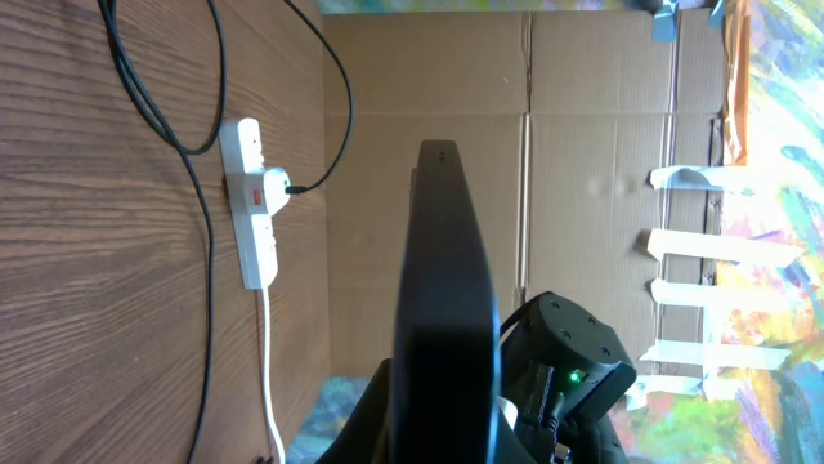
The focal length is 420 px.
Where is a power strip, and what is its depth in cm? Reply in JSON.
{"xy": [255, 184], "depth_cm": 45.8}
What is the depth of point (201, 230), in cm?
42.1
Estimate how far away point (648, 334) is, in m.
0.93
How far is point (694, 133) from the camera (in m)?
0.88
